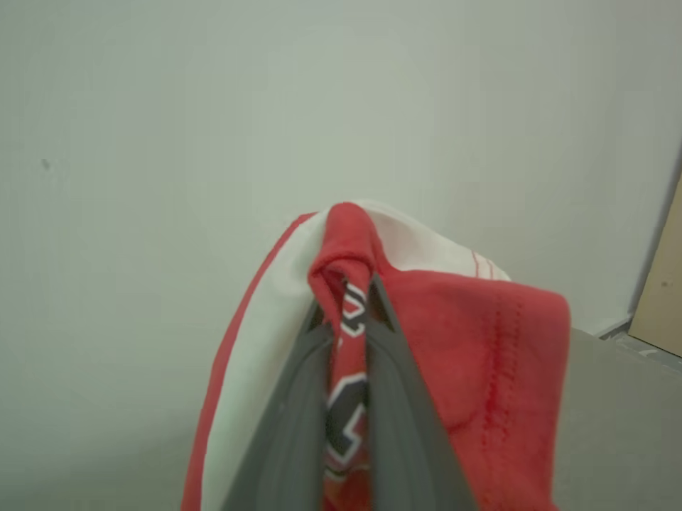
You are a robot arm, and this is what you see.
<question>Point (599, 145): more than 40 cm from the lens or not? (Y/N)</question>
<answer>Y.</answer>
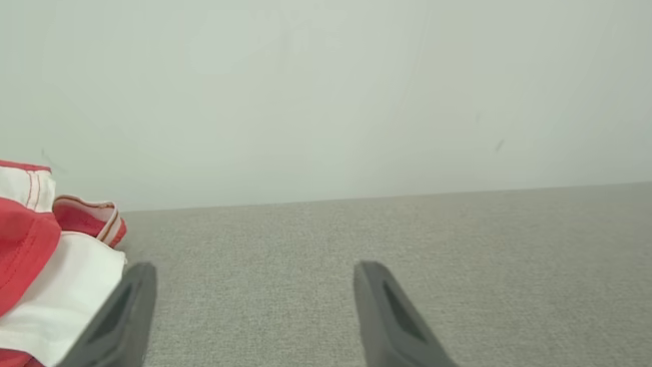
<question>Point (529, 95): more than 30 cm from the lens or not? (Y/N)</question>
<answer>Y.</answer>
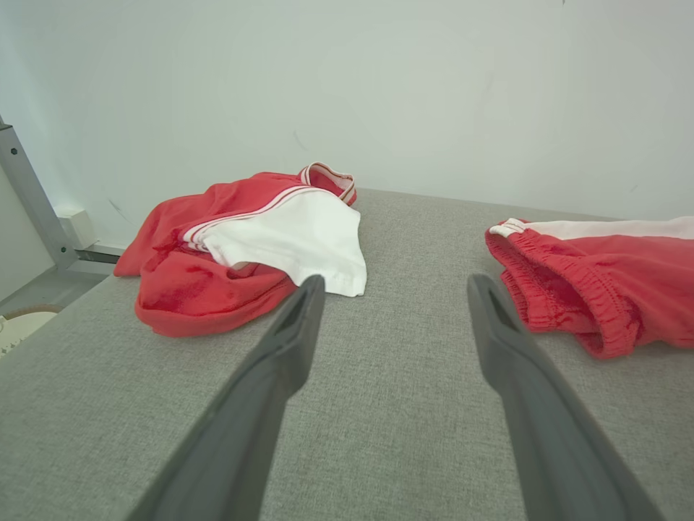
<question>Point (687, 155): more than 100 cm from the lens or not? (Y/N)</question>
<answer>N.</answer>
